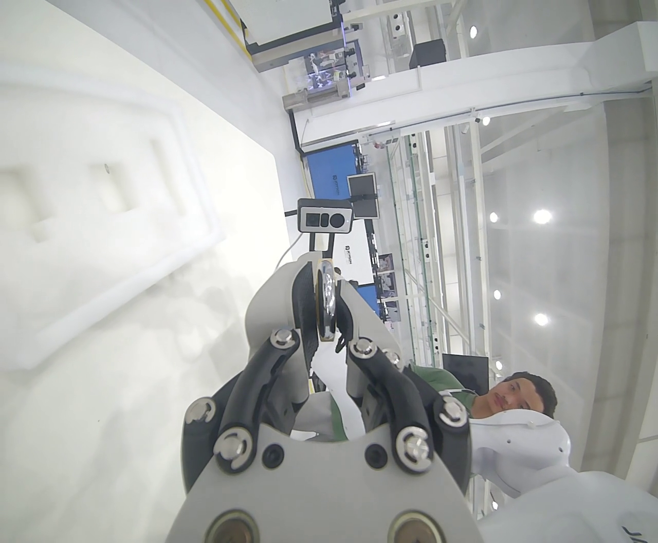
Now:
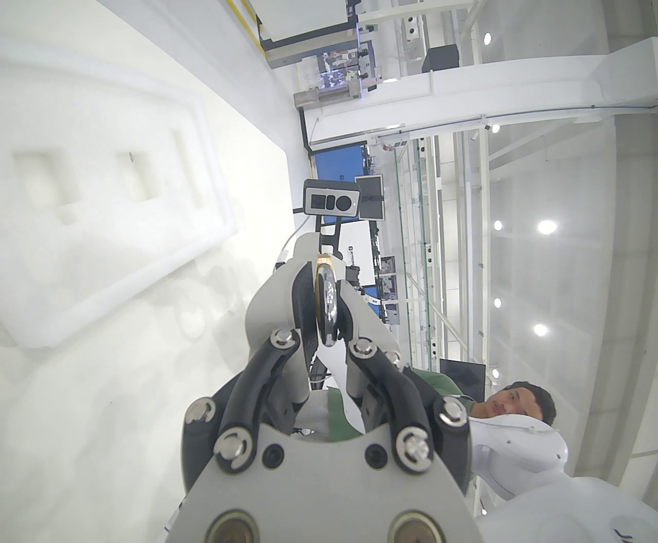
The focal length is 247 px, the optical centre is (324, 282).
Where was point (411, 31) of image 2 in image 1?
[397, 28]
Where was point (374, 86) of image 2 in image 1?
[362, 85]
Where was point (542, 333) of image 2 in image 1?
[543, 323]
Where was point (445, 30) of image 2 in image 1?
[431, 25]
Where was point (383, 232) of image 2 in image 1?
[379, 229]
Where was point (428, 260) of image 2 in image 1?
[426, 255]
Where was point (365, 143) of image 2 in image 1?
[356, 142]
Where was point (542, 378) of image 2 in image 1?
[544, 367]
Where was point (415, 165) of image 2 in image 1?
[407, 162]
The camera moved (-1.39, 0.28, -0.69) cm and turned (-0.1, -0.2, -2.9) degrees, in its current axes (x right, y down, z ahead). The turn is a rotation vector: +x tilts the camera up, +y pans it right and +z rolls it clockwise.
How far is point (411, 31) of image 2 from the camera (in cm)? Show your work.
Match in image 1: (397, 28)
Lens distortion: too large to triangulate
Depth by eye ≈ 371.4 cm
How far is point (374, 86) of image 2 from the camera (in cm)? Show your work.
Match in image 1: (362, 85)
Lens distortion: too large to triangulate
Depth by eye ≈ 349.8 cm
